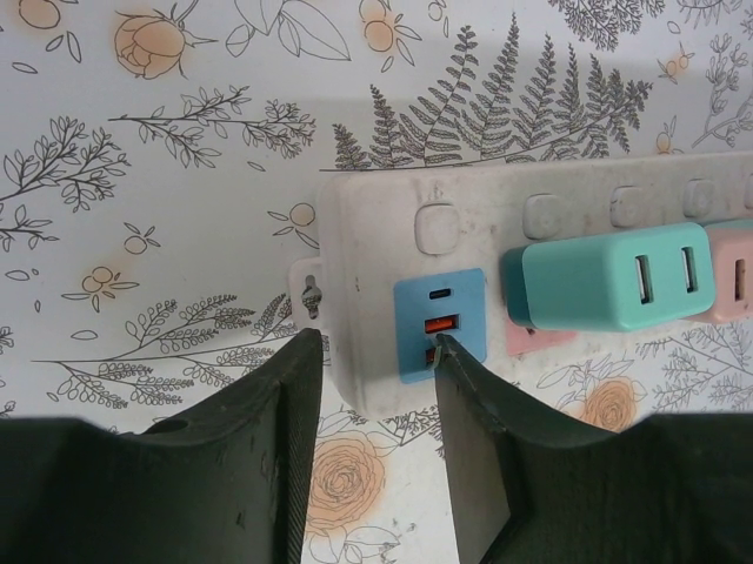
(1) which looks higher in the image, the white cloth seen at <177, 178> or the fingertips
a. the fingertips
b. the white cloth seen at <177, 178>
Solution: b
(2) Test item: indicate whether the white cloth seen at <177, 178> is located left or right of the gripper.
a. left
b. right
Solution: a
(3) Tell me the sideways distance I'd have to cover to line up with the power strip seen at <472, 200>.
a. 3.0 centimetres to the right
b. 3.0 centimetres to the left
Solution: a
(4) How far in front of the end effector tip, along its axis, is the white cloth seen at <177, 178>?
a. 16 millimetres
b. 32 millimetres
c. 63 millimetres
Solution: b
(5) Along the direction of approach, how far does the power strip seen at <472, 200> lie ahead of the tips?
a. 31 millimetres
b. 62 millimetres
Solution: a
